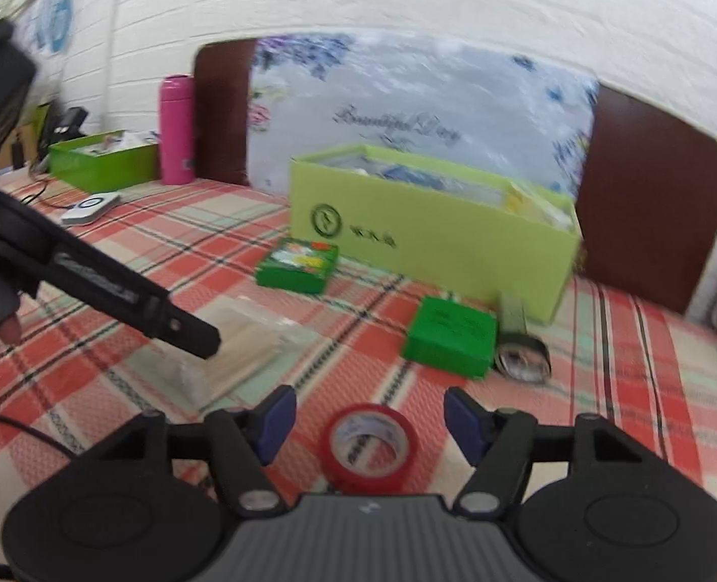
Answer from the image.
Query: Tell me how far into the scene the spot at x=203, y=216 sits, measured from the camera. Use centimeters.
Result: 44.2 centimeters
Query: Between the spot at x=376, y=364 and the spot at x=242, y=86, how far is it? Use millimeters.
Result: 516 millimeters
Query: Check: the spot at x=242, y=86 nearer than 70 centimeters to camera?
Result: yes
